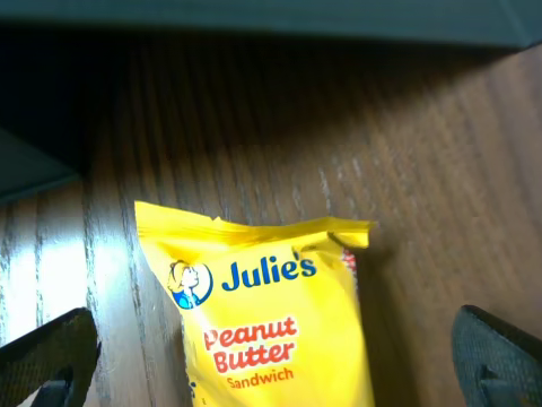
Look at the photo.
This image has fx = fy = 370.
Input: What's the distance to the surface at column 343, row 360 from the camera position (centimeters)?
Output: 8.5 centimeters
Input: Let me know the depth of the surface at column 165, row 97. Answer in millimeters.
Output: 138 millimeters
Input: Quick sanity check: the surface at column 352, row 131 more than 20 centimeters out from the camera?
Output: nope
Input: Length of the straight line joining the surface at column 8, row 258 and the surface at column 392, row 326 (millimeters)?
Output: 133 millimeters
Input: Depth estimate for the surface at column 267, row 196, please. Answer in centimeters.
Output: 12.6 centimeters
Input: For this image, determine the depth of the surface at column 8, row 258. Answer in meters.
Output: 0.128 meters
